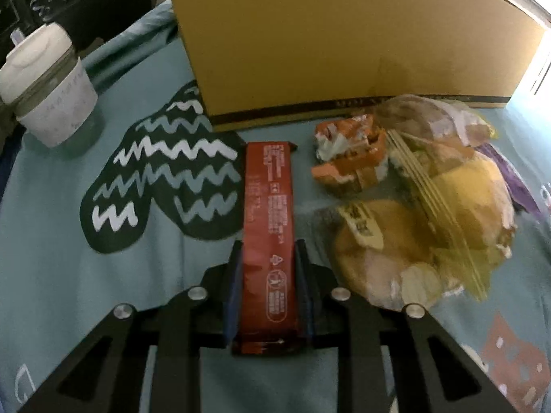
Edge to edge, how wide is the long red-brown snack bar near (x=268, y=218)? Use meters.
0.025 meters

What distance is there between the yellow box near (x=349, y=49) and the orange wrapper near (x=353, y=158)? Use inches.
2.6 inches

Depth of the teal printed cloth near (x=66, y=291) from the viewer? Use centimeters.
11.9 centimeters

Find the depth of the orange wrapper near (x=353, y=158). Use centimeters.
12.6 centimeters

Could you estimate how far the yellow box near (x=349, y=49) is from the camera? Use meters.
0.126 meters

